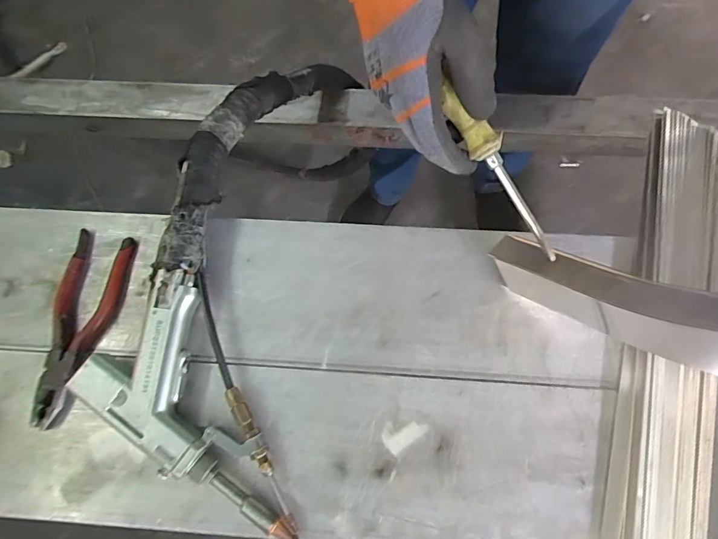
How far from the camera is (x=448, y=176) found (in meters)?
1.16

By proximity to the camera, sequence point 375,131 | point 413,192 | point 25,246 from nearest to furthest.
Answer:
point 25,246, point 375,131, point 413,192

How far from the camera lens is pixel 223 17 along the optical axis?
1.35m

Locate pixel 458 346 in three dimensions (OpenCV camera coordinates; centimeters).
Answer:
(9.7, 7.5, 45.0)

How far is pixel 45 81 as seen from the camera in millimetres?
710

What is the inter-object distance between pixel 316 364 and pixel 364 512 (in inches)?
5.46

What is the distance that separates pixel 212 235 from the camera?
475 mm

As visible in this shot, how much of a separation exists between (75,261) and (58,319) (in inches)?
2.34

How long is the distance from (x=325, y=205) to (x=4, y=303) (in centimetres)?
83.7

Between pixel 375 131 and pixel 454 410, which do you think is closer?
pixel 454 410

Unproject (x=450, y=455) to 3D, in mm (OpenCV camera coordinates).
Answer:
(84, 171, 423)

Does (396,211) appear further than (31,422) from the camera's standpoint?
Yes

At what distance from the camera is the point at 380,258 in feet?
1.55

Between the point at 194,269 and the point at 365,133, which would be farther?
the point at 365,133

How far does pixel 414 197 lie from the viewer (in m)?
1.10

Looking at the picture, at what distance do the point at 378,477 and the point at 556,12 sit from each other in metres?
0.60

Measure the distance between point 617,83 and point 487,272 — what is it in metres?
1.11

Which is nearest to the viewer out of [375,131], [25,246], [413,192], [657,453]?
[657,453]

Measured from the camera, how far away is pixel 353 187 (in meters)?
1.13

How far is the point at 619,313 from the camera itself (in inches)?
17.38

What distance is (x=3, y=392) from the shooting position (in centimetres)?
44.9

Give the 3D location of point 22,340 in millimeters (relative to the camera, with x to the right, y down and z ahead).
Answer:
(-339, 72, 463)

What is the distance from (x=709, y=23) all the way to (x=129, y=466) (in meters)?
1.68
